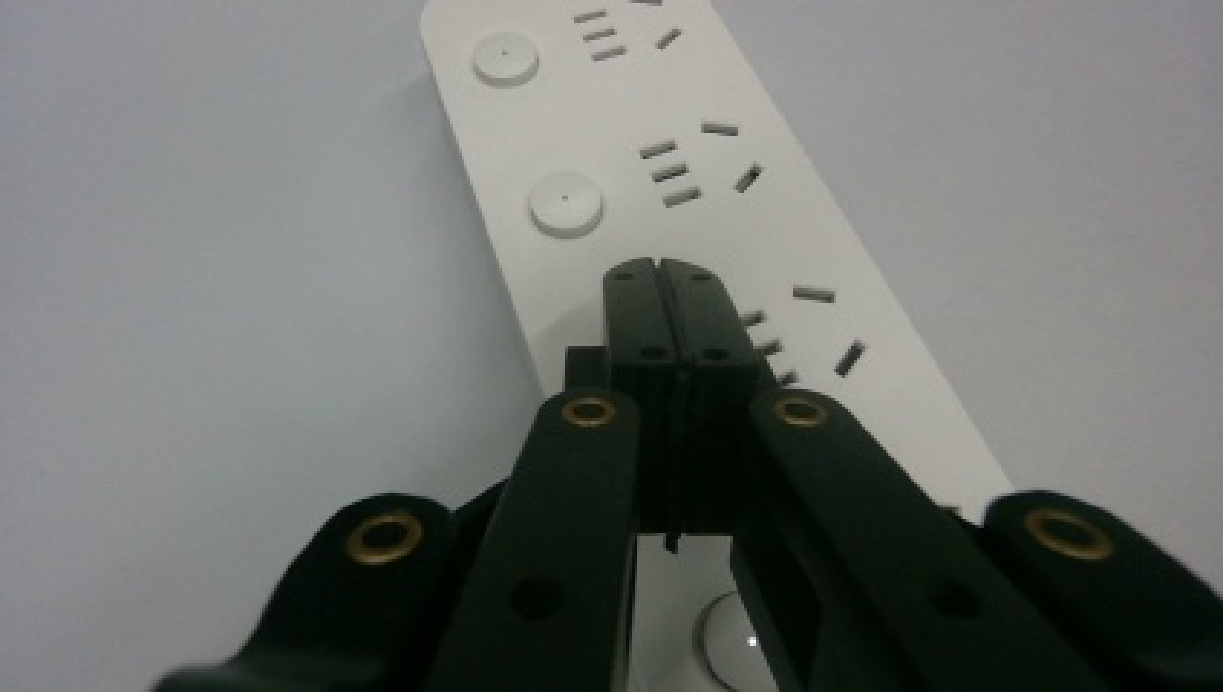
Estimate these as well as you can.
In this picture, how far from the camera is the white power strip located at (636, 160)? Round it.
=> about 0.13 m
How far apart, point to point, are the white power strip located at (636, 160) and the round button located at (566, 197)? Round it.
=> about 0.02 m
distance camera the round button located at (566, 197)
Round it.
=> about 0.13 m
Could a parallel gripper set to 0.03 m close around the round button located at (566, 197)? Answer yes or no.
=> yes
